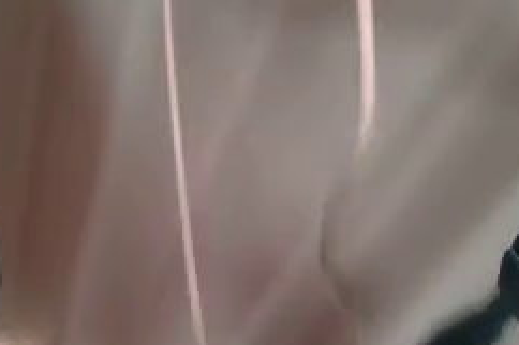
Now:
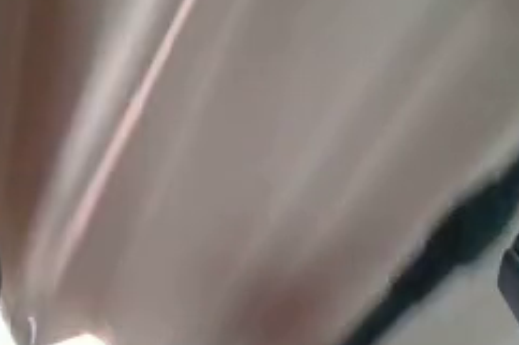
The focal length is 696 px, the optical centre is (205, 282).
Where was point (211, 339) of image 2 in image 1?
out of view
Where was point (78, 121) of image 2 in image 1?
[88, 196]
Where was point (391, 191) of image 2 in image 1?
[392, 251]
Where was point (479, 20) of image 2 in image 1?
[469, 101]
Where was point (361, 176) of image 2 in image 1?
[362, 239]
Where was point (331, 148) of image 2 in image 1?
[332, 215]
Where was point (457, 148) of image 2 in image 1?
[454, 212]
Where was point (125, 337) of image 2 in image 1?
out of view
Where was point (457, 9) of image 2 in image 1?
[448, 93]
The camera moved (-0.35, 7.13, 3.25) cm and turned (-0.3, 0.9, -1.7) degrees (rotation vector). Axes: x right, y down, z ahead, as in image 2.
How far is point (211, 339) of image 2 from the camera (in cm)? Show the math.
Same point in image 1: out of view, so can't triangulate
Depth ≈ 108.1 cm
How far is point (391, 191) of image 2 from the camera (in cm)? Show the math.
Same point in image 1: (392, 251)
Lens distortion: small
Corrected for the turn = (392, 251) rotated by (0.3, -0.9, 1.7) degrees = (381, 253)
Parallax in y = 253 − 191 = 62 px
Pixels from centre = 253 − 282 = -29 px
Depth = (focal length × move down − pixels from centre × move ahead) / parallax = (696 × 7.13 − (-29) × 3.25) / 62 = (4962.48 − (-94.25)) / 62 = 5056.73 / 62 = 81.6 cm
